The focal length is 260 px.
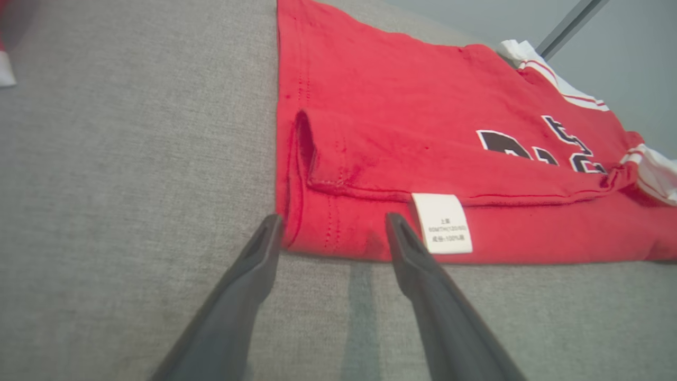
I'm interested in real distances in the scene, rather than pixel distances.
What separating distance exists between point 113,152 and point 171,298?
0.228 ft

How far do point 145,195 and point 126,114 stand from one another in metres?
0.046

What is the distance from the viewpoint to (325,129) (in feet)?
0.394

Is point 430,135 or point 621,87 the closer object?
point 430,135

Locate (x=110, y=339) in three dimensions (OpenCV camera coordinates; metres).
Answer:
(-0.078, 0.046, 0.085)

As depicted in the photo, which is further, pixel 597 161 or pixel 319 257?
pixel 597 161

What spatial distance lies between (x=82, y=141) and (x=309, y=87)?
0.115 metres

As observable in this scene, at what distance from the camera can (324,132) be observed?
11.9 centimetres

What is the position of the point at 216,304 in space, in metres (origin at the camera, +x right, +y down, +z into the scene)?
(-0.032, 0.026, 0.066)

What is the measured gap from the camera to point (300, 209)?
0.112 metres

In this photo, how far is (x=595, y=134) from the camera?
0.248 m

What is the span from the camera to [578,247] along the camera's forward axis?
16.3 cm

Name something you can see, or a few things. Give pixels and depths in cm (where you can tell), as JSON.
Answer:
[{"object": "white label", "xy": [441, 223], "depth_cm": 12.8}, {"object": "grey fabric bench", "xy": [132, 158], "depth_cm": 11.0}, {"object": "white sleeve", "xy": [655, 171]}, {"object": "red garment", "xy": [401, 105], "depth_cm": 17.8}]

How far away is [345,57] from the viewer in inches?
7.31

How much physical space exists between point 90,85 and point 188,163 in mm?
66

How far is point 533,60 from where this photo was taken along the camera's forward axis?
276 millimetres

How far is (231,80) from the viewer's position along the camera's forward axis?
147mm

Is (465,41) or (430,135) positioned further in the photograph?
(465,41)
